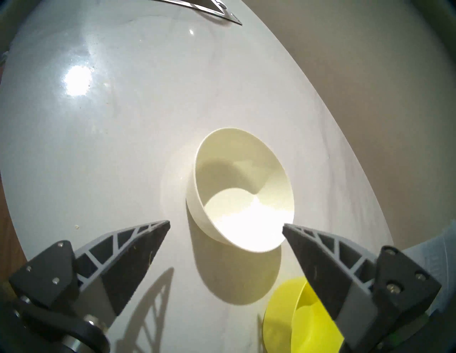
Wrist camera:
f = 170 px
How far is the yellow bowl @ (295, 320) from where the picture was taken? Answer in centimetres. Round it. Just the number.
18
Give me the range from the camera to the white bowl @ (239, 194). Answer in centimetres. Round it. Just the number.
21
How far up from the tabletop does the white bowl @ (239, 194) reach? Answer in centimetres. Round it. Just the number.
5
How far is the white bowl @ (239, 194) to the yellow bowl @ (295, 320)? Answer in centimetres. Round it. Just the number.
17
